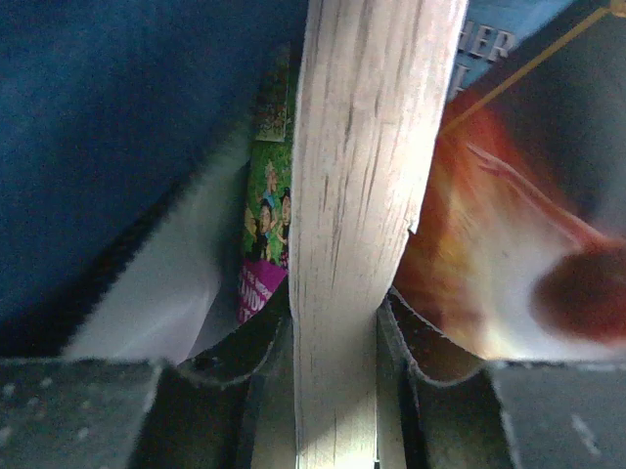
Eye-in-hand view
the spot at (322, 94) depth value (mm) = 88
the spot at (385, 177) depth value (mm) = 98
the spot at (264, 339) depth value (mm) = 89
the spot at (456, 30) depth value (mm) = 88
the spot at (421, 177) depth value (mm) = 101
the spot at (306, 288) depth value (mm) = 106
